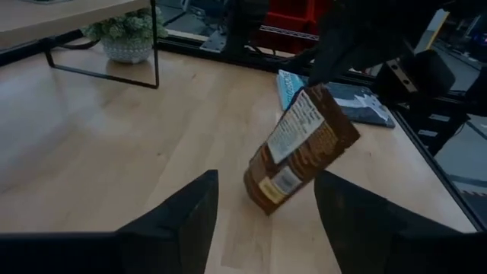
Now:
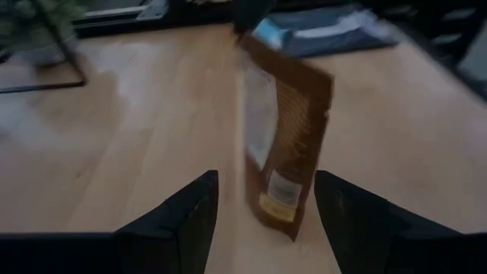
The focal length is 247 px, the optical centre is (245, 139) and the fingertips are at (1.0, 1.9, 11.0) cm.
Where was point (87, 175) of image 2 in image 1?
[165, 157]
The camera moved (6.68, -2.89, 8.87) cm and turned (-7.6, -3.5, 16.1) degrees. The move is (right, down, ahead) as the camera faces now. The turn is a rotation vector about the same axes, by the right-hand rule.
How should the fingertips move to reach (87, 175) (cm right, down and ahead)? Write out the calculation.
Match in image 1: (165, 157)
Lens distortion: small
Corrected for the turn = (165, 157) rotated by (7.6, 3.5, -16.1) degrees = (185, 143)
Shift in x = 185 - 87 = 98 px
Pixels from centre = 185 - 245 = -60 px
Depth = (focal length × move right - pixels from centre × move ahead) / shift = (247 × 6.68 - (-60) × 8.87) / 98 = (1649.96 - (-532.2)) / 98 = 2182.16 / 98 = 22.3 cm
Right of the camera ≈ -14.5 cm
Down from the camera ≈ 3.3 cm
Offset = (right, down, depth) - fingertips = (-14.5, 3.3, 22.3) - (1.0, 1.9, 11.0) = (-15.5, 1.4, 11.3) cm
If I closed now, would that point be between the fingertips? no
